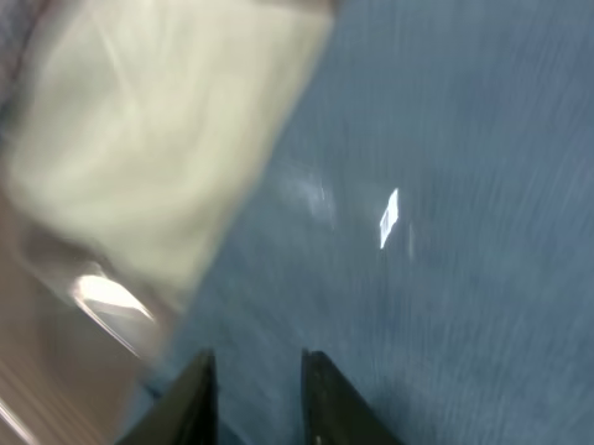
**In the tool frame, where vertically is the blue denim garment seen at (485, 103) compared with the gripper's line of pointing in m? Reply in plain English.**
Shift 0.052 m up to line up.

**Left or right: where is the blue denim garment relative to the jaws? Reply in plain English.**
Right for the blue denim garment.

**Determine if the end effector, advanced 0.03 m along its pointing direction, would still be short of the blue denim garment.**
yes

